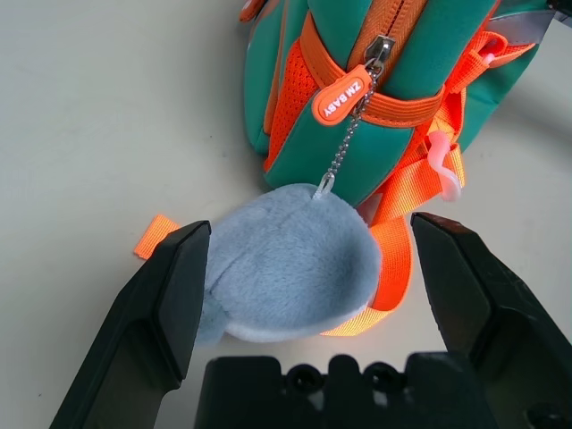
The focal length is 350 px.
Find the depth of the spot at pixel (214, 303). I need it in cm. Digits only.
15.3
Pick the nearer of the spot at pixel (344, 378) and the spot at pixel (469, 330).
spot at pixel (344, 378)
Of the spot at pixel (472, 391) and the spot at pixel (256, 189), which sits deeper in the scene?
spot at pixel (256, 189)
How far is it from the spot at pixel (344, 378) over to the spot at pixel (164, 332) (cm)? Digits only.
4.2
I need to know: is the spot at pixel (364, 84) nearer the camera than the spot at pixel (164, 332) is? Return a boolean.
false
